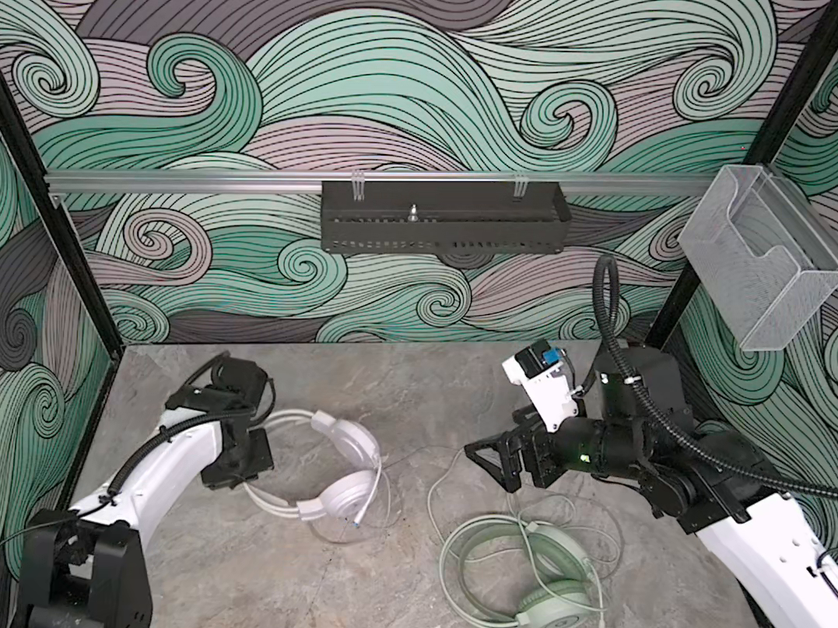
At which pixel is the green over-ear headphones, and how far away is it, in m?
(558, 604), 0.778 m
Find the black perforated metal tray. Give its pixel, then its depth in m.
(408, 217), 0.930 m
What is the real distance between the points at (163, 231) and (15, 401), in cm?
40.4
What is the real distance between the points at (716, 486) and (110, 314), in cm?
115.2
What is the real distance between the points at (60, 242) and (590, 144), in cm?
96.7
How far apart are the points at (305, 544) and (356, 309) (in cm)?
51.4
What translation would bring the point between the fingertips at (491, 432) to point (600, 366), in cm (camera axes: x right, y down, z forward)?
6.1, -7.3, -17.1
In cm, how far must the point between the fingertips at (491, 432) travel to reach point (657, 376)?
23.5
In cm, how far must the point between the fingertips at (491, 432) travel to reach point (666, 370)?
23.8
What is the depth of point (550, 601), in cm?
78.2
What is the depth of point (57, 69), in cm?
85.9
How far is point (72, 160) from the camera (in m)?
0.969
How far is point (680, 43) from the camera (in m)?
0.845
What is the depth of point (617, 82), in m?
0.881
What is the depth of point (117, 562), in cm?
45.0
